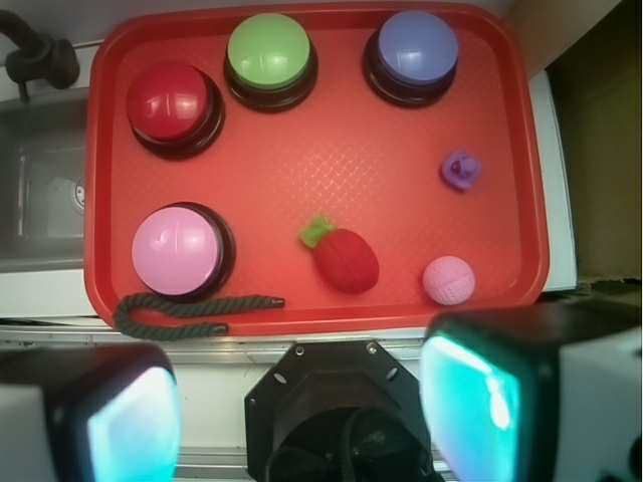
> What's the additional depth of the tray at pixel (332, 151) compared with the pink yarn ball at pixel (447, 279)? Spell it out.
four centimetres
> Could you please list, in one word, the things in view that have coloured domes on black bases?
Buttons
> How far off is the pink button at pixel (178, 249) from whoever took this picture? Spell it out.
twenty-six centimetres
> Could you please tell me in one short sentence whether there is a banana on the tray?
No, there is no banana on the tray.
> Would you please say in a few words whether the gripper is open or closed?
The gripper is open.
